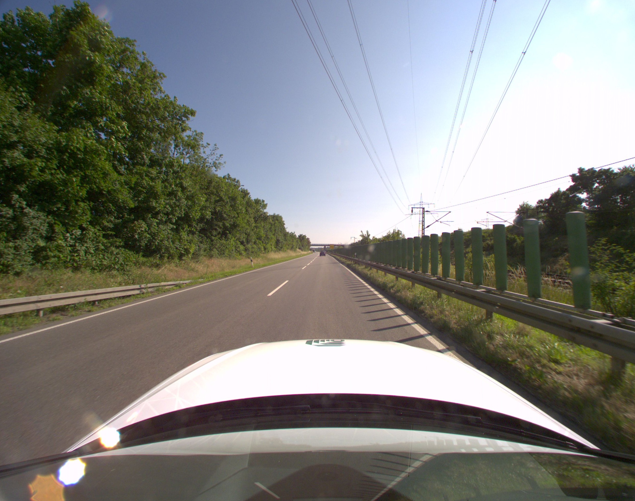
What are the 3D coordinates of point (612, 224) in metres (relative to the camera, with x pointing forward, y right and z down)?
(29.69, 37.82, -3.31)

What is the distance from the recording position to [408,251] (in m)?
8.89

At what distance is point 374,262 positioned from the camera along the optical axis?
1526cm

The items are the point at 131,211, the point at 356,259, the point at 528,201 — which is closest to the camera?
the point at 131,211

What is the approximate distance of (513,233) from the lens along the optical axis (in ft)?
156

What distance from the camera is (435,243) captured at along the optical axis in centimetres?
692

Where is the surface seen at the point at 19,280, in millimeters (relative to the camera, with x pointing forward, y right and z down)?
(7826, -9546, 951)

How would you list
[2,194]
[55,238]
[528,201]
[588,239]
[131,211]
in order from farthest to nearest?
[528,201]
[131,211]
[55,238]
[2,194]
[588,239]

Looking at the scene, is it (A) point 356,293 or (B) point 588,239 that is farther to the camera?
(A) point 356,293

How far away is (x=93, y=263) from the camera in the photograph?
10.5 m

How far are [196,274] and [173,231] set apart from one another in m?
3.90

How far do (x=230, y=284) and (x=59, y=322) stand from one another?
601 centimetres

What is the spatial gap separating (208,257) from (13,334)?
16.3 metres

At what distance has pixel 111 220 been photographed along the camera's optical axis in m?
12.2

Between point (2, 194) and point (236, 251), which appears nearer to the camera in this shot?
point (2, 194)

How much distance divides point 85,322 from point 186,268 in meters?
11.8

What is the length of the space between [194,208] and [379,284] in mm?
13939

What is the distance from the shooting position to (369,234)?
31.1 meters

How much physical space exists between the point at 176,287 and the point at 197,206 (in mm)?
9097

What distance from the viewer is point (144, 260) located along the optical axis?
13.4 meters

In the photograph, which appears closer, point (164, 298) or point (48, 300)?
point (48, 300)

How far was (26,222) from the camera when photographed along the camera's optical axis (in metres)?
8.04

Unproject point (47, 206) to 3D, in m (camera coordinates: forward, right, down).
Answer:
(8.97, -9.94, -1.60)
